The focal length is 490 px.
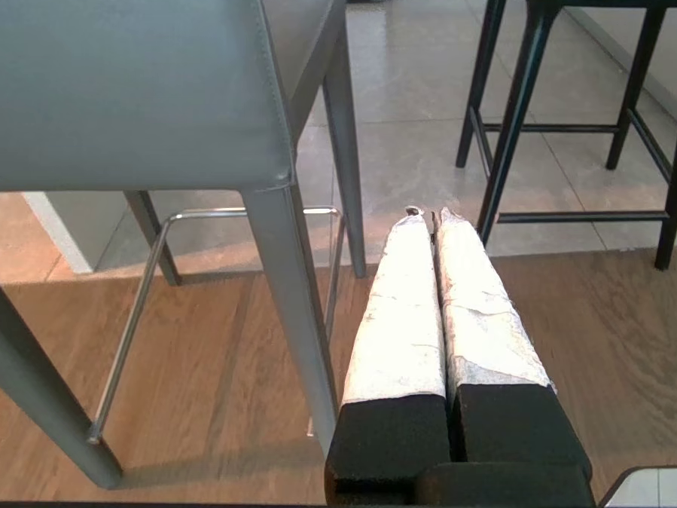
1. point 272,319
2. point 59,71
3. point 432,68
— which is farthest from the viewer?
point 432,68

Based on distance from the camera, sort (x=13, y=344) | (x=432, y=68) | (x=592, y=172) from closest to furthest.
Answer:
1. (x=13, y=344)
2. (x=592, y=172)
3. (x=432, y=68)

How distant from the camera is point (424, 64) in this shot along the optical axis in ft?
5.745

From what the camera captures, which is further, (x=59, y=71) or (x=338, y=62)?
(x=338, y=62)

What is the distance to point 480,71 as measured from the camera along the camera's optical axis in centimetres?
107.1

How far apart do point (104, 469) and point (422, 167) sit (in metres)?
0.967

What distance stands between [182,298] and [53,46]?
765 mm

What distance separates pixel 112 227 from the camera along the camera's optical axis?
3.969ft

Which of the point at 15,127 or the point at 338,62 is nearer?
the point at 15,127

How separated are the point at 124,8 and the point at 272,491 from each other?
0.672 metres

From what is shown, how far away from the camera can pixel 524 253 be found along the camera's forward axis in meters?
1.042

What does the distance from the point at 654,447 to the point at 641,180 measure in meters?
0.740

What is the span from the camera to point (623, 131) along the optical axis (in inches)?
44.75

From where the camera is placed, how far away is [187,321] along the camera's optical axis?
99.2 centimetres

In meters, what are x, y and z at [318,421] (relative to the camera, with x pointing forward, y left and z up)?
(0.623, 0.024, -0.212)

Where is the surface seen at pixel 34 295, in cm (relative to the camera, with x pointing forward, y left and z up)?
(108.4, 63.3, -8.8)

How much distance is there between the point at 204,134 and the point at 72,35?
0.093 meters

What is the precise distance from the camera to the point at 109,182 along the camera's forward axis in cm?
38.7

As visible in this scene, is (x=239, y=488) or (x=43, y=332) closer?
(x=239, y=488)

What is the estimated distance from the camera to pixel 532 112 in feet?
4.873

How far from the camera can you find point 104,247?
3.832 feet

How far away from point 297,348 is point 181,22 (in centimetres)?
32.1

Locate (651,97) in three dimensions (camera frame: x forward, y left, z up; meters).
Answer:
(1.471, -1.004, 0.502)
